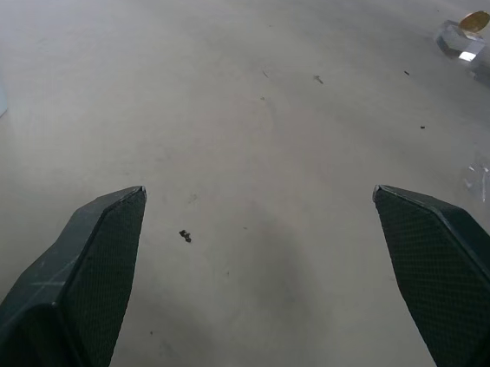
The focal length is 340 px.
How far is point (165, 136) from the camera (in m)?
0.152
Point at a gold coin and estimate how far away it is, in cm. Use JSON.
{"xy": [474, 22], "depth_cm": 29.5}
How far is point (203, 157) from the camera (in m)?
0.149
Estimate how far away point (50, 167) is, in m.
0.131
